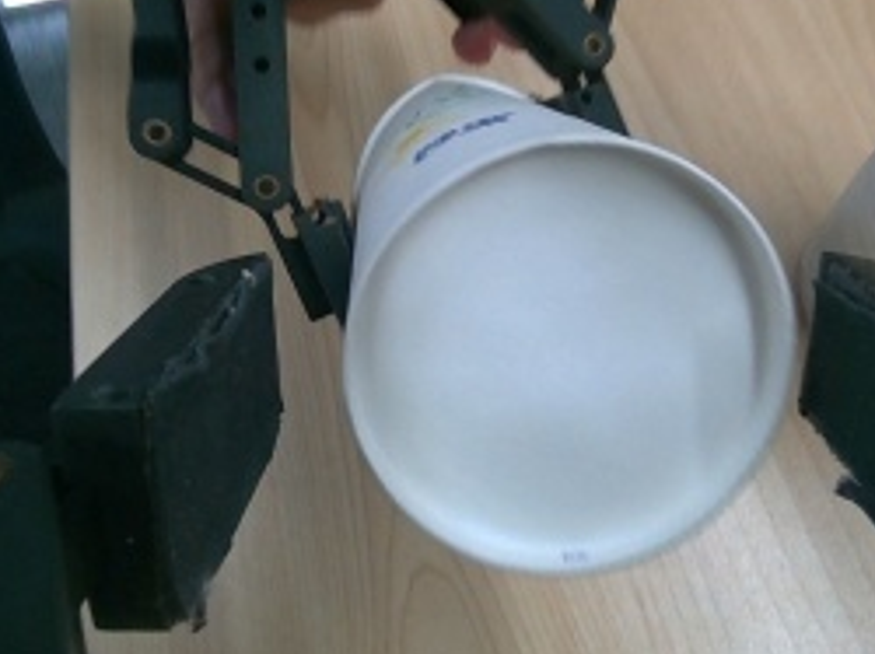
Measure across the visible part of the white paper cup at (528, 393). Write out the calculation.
Real span ≈ 6.4 cm
Opposite edges: (466, 550), (629, 141)
Span in the image = sqrt((629 - 466)^2 + (550 - 141)^2) = 440 px
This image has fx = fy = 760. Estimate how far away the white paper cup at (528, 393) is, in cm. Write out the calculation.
Depth = focal length * real span / span in the image = 760 * 6.4 / 440 = 11.1 cm
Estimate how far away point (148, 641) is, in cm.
21.4
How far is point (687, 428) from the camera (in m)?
0.11
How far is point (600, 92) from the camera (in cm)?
16.7
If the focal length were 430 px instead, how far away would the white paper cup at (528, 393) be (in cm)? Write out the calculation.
Depth = focal length * real span / span in the image = 430 * 6.4 / 440 = 6.3 cm
